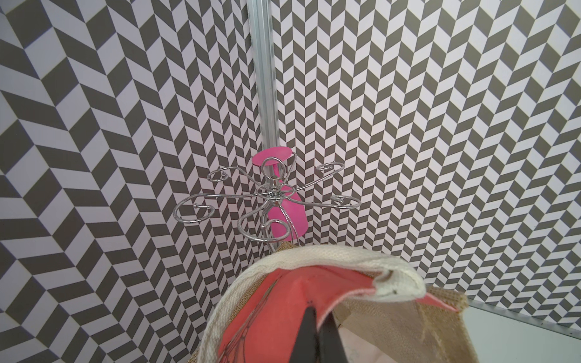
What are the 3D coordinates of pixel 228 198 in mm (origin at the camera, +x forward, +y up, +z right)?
(437, -34, -121)

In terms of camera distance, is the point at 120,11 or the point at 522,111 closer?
the point at 120,11

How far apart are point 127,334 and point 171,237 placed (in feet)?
0.412

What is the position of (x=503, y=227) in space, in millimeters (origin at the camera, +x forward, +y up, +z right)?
(389, -85, 426)

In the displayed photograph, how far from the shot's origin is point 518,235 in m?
0.383

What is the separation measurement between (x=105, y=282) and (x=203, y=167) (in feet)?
0.605

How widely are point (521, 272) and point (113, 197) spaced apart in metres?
0.727

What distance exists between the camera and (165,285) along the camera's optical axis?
1.112ft

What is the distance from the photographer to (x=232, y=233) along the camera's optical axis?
469mm

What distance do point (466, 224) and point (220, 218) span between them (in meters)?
0.507

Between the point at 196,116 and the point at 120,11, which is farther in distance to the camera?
the point at 196,116

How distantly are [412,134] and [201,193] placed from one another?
393 mm

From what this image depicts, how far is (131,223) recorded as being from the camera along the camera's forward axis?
0.916 feet

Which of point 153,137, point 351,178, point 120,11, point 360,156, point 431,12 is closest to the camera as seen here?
point 120,11

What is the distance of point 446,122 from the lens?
0.363m

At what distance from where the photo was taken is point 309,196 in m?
0.553

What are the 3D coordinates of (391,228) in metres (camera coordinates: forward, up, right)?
(0.494, -0.106, 0.246)

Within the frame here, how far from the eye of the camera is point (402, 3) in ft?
1.051

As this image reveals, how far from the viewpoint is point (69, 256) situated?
9.05 inches

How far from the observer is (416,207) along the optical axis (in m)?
0.448

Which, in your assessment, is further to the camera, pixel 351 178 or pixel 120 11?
pixel 351 178

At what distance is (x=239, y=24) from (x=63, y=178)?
0.324 meters

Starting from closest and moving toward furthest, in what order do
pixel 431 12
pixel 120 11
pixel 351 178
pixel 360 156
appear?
pixel 120 11 → pixel 431 12 → pixel 360 156 → pixel 351 178
